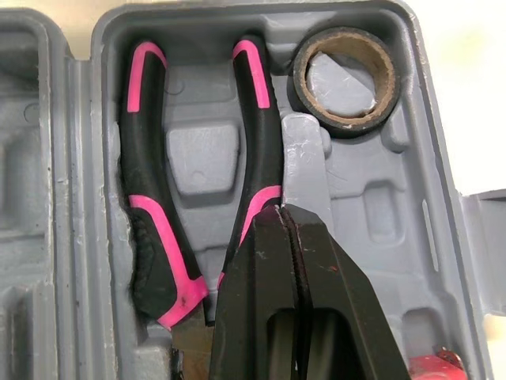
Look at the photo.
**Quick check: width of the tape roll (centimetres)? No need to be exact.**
4 centimeters

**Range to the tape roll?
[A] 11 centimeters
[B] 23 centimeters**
[A]

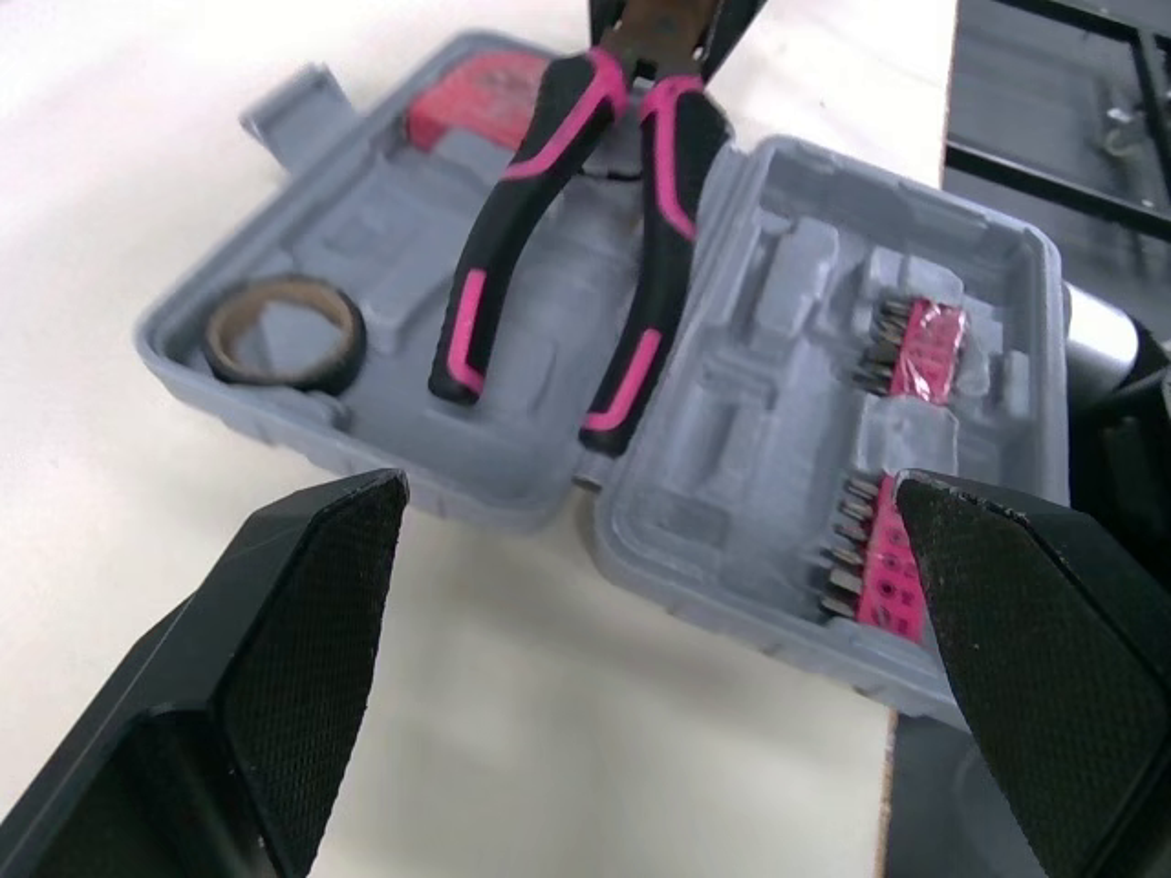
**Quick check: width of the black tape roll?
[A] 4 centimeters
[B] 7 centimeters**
[A]

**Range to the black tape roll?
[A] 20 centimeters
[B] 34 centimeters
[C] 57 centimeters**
[A]

